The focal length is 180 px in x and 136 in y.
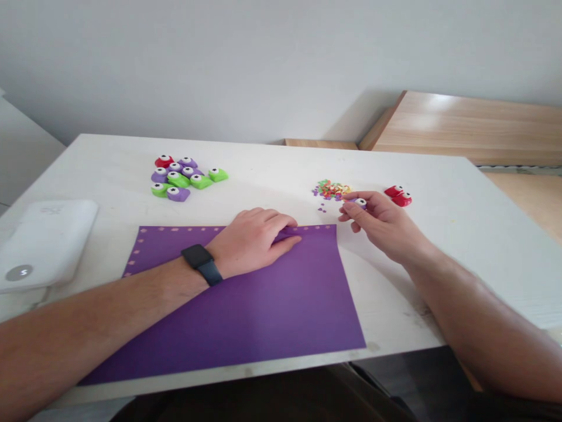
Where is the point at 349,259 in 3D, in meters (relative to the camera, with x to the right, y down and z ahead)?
(0.112, 0.103, 0.297)

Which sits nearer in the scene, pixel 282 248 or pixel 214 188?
pixel 282 248

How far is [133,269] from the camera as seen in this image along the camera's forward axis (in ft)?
0.793

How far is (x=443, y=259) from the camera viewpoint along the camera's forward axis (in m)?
0.210

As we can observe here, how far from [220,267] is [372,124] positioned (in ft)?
3.345

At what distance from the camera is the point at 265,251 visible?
0.774ft

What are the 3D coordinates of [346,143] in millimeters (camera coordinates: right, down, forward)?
(354, -484, 978)

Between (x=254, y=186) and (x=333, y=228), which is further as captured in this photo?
(x=254, y=186)

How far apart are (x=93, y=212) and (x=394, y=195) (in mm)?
533

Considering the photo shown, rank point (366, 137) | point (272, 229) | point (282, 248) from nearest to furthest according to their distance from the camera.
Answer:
point (272, 229) < point (282, 248) < point (366, 137)

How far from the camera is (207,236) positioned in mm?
281

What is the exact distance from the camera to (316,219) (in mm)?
328

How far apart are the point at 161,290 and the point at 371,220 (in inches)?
10.19

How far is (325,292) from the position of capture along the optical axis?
0.253 m

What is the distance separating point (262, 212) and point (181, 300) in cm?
16.2

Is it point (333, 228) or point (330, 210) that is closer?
point (333, 228)

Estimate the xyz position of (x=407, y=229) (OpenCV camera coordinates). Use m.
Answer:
(0.153, 0.030, 0.221)

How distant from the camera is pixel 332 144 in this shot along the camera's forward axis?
977mm

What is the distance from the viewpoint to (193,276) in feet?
0.649

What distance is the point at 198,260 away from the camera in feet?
0.672

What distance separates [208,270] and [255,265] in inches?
2.24

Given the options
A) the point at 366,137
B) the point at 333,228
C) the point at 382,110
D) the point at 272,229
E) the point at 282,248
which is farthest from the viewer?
the point at 366,137

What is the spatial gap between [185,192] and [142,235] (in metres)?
0.104
